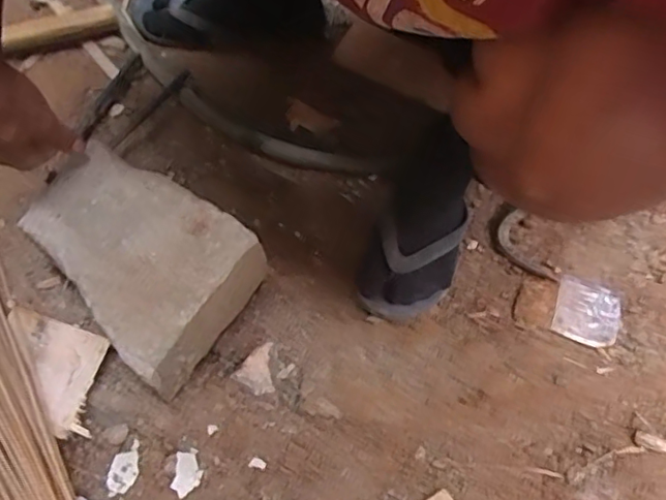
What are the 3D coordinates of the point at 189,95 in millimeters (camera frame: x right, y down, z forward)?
(-187, -201, 784)

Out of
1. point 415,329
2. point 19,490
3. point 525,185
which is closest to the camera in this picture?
point 525,185

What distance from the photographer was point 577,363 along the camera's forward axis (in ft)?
2.183

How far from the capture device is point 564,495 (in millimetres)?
595

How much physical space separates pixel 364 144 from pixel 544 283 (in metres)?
0.276

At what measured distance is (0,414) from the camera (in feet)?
1.831

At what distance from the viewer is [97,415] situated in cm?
60.7

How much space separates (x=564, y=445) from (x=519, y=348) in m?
0.107

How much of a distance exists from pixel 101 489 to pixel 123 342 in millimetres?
172

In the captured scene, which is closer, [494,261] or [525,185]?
[525,185]

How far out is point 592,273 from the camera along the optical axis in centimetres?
71.4

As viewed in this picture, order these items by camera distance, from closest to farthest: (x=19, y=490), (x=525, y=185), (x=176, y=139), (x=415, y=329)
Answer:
1. (x=525, y=185)
2. (x=19, y=490)
3. (x=415, y=329)
4. (x=176, y=139)

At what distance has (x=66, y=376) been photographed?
1.985 feet

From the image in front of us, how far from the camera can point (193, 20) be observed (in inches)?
32.11

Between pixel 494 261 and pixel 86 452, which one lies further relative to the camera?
pixel 494 261

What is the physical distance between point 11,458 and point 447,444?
0.404 m

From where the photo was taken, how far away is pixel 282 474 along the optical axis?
22.88 inches

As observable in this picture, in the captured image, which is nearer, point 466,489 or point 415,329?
point 466,489

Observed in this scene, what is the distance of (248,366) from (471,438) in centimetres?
23.5

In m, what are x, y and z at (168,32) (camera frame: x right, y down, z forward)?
(-0.220, -0.290, 0.802)

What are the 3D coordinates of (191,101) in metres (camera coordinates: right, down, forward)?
(-0.184, -0.194, 0.785)

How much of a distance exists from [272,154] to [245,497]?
0.401 meters

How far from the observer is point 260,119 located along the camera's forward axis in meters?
0.863
